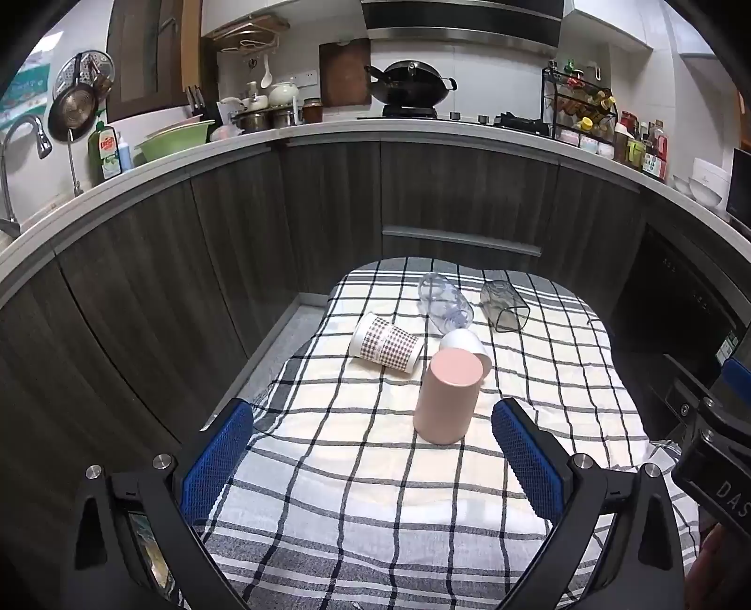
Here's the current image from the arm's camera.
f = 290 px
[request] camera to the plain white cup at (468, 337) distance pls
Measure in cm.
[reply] 38 cm
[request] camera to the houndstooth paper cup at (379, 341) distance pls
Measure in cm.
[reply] 40 cm
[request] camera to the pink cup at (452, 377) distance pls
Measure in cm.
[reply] 28 cm
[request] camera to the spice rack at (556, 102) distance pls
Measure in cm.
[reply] 76 cm
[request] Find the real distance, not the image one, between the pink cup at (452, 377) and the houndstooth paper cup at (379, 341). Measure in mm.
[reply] 141 mm
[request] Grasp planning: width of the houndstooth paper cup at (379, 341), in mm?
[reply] 58 mm
